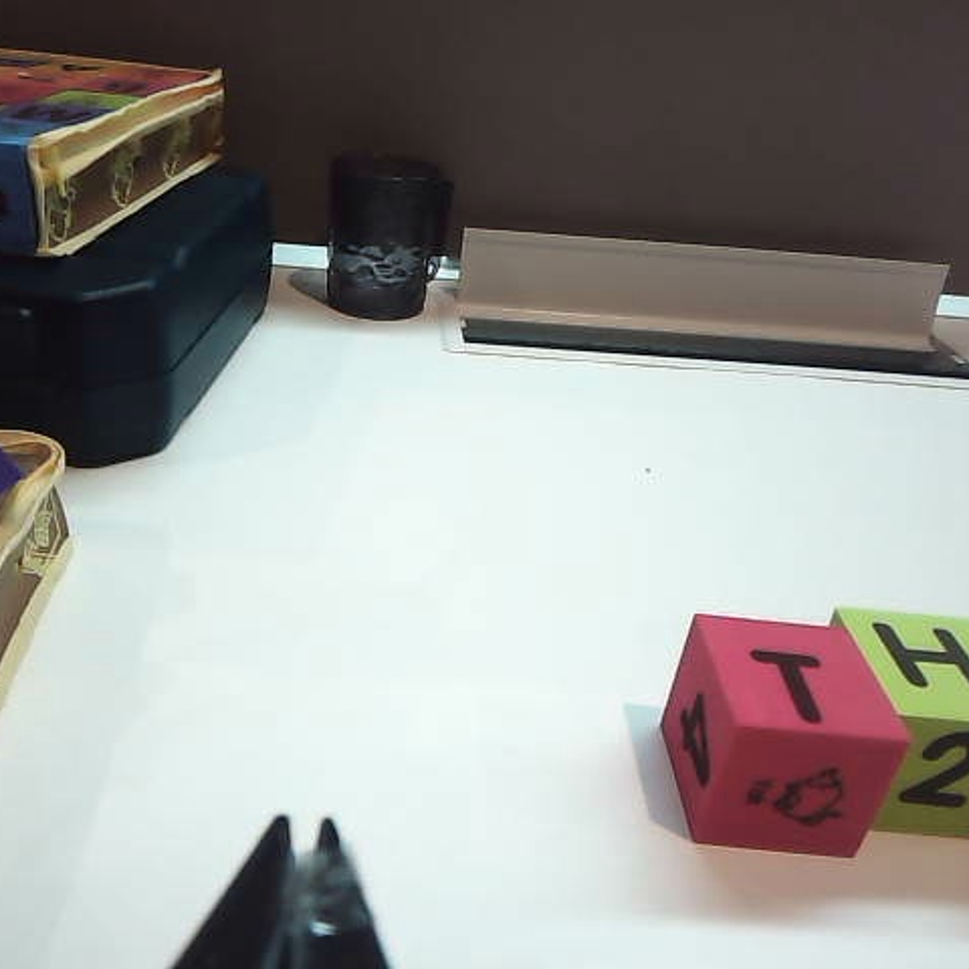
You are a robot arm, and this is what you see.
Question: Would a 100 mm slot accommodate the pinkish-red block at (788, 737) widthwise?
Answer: Yes.

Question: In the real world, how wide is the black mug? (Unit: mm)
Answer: 81 mm.

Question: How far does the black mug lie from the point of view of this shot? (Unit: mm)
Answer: 622 mm.

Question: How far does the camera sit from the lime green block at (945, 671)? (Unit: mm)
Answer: 286 mm.

